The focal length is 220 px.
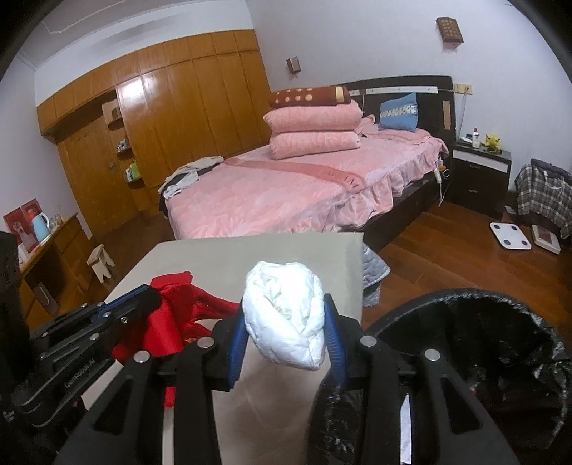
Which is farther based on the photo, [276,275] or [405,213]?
[405,213]

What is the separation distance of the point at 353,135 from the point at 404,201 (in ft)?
1.778

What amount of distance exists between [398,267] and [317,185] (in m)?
0.568

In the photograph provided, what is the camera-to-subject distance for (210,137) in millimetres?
2836

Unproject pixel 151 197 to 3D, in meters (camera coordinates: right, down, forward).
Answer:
(-1.914, -0.671, 2.664)

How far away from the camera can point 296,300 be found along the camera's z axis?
98 mm

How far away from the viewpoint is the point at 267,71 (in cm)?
277.1

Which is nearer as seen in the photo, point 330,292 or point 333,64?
point 330,292

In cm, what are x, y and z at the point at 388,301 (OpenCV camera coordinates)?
(43.6, 24.5, 84.8)

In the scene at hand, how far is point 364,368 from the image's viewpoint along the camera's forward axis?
2.58 inches

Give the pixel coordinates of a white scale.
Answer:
[509, 236]

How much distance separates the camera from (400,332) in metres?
0.230

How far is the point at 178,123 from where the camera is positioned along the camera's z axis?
8.133ft

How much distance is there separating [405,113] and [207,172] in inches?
67.22

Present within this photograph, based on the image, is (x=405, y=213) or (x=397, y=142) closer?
(x=405, y=213)

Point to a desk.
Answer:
(47, 250)

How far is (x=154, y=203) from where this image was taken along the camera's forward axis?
2.721 m

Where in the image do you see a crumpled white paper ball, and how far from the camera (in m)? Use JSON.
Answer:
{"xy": [286, 315], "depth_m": 0.095}

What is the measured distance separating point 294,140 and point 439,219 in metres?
1.105

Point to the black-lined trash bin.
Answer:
[465, 343]

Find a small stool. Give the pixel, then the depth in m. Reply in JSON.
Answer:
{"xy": [100, 265], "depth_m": 1.496}

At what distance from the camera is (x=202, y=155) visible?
2876 mm
